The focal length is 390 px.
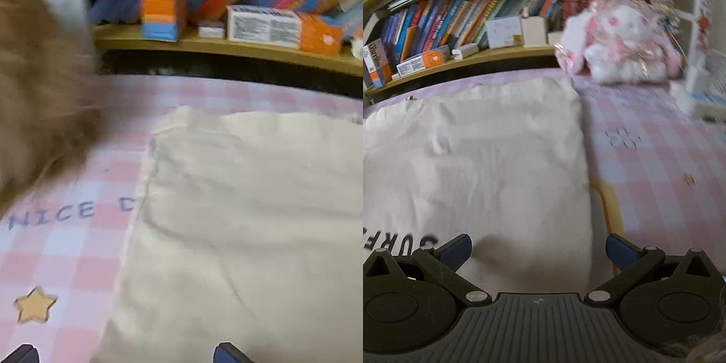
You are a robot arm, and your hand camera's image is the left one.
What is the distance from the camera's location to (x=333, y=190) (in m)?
0.299

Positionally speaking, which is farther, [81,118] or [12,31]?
[81,118]

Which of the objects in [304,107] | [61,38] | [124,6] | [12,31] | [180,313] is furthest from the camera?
[124,6]

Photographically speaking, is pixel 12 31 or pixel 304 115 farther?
pixel 304 115

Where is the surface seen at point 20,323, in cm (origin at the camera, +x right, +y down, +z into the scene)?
(-9.2, 8.0, 19.6)

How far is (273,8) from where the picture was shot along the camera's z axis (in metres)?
0.464

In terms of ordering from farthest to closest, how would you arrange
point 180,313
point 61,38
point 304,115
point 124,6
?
point 124,6 → point 304,115 → point 61,38 → point 180,313

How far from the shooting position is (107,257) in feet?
0.788

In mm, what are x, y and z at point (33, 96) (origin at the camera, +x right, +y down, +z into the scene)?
(-107, -66, 268)

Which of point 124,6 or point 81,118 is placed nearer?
point 81,118

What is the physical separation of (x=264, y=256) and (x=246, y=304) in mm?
40

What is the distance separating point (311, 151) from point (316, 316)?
166mm

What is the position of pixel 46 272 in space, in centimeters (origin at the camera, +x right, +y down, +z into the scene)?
(-8.4, 5.6, 22.7)

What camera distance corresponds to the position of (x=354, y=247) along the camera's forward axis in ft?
0.829

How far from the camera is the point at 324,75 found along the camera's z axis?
0.473 m

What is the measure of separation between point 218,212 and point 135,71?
11.54 inches

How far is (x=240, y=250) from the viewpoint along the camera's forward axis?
0.814 ft

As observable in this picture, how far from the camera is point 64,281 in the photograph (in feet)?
0.730

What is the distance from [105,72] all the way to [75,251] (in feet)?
0.987

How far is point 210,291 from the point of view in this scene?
0.730 ft

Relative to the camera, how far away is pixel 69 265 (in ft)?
0.764

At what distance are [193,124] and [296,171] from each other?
0.106 metres

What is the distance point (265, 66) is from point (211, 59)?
0.225 feet
